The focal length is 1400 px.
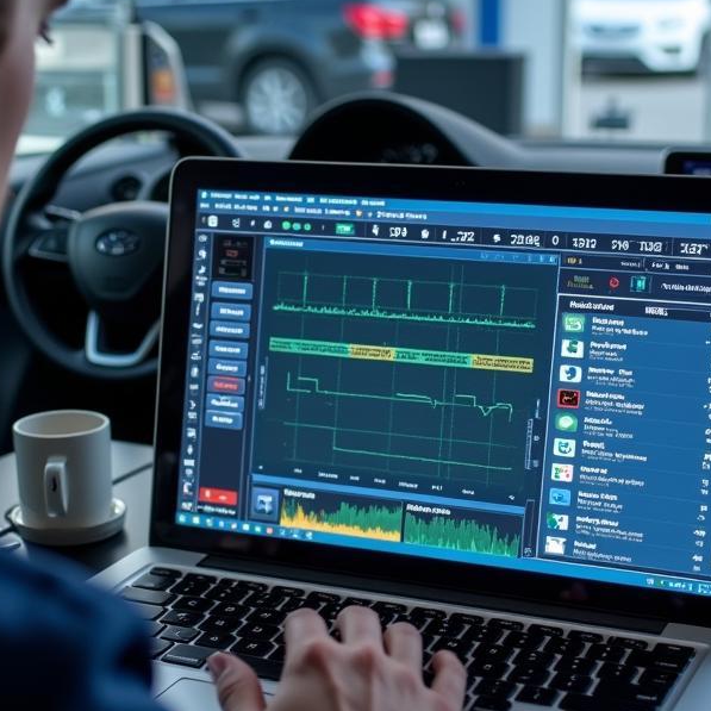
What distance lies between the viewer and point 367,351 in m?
1.16

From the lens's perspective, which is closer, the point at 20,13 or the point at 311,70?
the point at 20,13

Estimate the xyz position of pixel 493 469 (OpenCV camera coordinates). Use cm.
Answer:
(11, 9, 112)

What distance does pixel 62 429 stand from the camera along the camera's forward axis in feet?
4.47

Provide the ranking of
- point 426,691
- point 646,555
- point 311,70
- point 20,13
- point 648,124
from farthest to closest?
point 648,124 → point 311,70 → point 646,555 → point 426,691 → point 20,13

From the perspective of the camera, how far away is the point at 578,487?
1.10 meters

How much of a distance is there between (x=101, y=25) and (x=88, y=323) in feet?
6.38

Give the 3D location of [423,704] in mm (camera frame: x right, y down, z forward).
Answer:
(41, 212, 857)

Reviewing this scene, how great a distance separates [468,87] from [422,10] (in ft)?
18.1

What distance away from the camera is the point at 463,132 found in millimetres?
1856

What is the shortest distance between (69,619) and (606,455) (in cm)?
66

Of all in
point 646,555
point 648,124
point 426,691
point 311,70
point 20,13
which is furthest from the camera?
point 648,124

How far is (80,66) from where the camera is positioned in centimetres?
353

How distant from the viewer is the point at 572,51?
10.3 meters

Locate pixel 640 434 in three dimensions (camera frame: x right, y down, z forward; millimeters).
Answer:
(216, 60, 1079)

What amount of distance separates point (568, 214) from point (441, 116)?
2.46 feet

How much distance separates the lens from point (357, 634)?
0.93m

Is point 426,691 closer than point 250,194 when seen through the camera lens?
Yes

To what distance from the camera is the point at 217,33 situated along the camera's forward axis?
8.87 meters

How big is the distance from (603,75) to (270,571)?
1009 cm

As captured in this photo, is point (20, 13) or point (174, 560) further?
point (174, 560)

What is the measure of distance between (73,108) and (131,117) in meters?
1.82

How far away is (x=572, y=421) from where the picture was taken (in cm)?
110
